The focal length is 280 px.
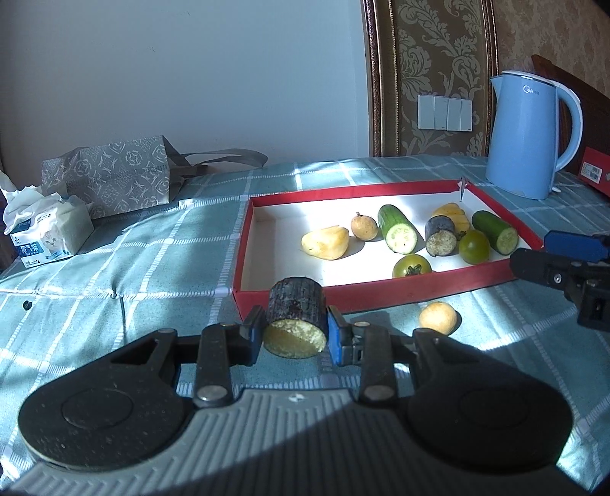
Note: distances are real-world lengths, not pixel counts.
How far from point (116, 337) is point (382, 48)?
70.5 centimetres

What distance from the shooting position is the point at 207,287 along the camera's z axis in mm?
266

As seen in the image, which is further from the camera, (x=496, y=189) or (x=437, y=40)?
(x=437, y=40)

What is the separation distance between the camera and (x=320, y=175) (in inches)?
19.90

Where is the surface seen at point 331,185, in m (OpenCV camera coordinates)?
(0.058, -0.094, 0.465)

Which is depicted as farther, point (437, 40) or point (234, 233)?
point (437, 40)

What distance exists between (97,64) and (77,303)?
0.70 metres

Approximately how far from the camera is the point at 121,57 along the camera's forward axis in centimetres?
53.6

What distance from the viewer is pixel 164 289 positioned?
0.874 ft

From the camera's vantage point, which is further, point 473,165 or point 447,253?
point 473,165

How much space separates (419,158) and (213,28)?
0.59 m

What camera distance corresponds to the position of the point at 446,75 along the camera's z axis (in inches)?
21.93

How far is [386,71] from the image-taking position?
1.788 ft

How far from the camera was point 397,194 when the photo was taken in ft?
1.23

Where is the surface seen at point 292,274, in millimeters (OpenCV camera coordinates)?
(-4, 31, 270)

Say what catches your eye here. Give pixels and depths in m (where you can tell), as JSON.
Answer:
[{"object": "checked teal cloth", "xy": [114, 275], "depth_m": 0.289}, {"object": "red tray", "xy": [381, 296], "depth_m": 0.211}, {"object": "small round yellow fruit", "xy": [439, 318], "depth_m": 0.187}, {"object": "tissue pack", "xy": [50, 233]}, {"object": "patterned grey bag", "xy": [114, 176], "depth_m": 0.416}]

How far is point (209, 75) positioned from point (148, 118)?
0.656 feet

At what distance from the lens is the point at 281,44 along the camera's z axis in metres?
0.57
